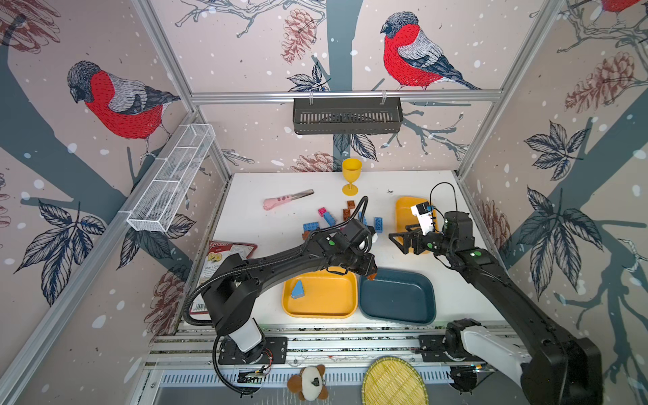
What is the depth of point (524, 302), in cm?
47.3
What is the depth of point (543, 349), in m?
0.397
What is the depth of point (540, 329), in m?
0.429
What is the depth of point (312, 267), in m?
0.560
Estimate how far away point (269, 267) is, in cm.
47.7
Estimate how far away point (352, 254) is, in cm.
67.7
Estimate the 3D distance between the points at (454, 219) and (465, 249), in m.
0.083
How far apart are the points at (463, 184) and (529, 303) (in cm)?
90.0
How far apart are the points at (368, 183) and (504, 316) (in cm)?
79.2
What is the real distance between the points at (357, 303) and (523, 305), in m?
0.440
